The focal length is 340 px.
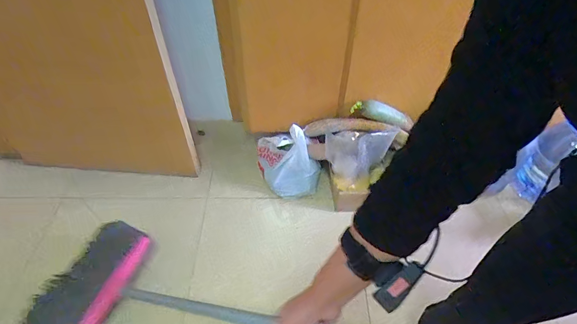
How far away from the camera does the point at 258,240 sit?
1291 millimetres

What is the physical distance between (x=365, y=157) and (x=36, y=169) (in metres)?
1.333

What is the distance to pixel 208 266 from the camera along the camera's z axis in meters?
1.244

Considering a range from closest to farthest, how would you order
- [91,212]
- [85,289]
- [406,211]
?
[406,211], [85,289], [91,212]

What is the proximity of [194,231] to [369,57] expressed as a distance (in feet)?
3.014

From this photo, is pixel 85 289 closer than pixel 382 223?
No

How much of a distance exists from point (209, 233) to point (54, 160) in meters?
0.657

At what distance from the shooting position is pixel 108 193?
1.376 metres

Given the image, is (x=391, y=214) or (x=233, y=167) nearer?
(x=391, y=214)

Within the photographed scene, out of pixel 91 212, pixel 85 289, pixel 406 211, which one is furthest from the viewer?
pixel 91 212

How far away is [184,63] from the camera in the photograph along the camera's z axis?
48.00 inches

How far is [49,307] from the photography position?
1.097 meters

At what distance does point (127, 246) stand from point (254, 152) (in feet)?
1.944

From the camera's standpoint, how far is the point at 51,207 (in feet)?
4.516

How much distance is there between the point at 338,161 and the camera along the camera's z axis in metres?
1.219

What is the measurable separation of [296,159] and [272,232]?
293mm

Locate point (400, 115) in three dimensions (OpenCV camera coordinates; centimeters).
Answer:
(42.3, -17.4, 129.7)

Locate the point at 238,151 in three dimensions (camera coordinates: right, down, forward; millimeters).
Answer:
(-209, -44, 1431)

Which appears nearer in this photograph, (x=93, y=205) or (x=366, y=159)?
(x=366, y=159)

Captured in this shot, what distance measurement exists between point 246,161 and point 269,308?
22.82 inches

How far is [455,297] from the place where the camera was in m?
0.666

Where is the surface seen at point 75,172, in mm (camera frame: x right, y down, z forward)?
(-888, 46, 1430)

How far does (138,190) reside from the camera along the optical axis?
1.390m
